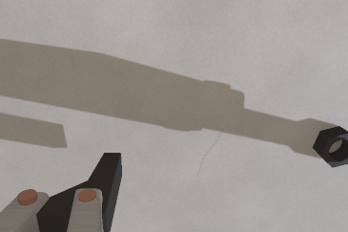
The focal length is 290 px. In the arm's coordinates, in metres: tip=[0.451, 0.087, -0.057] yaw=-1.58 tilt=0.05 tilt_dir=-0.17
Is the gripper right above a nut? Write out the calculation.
Nut: at (340, 154)
Where the gripper would land: (234, 148)
Gap right in the image: about 0.040 m
Gap up in the image: about -0.002 m
Image right, in the arm's axes = (cos(yaw), sin(yaw)) = (cos(-1.58), sin(-1.58)) = (-0.009, -1.000)
Image up, in the arm's axes = (-sin(yaw), cos(yaw)) = (1.000, -0.009)
Move = gap right * image right + gap up * image up = 0.040 * (-0.009, -1.000) + (-0.002) * (1.000, -0.009) = (-0.002, -0.040) m
Goal = tip + move = (0.451, 0.087) + (-0.002, -0.040) = (0.449, 0.047) m
Length of the move = sqrt((-0.002)^2 + (-0.040)^2) = 0.040 m
Lined up (within 0.02 m)? 0.040 >= 0.02, so no
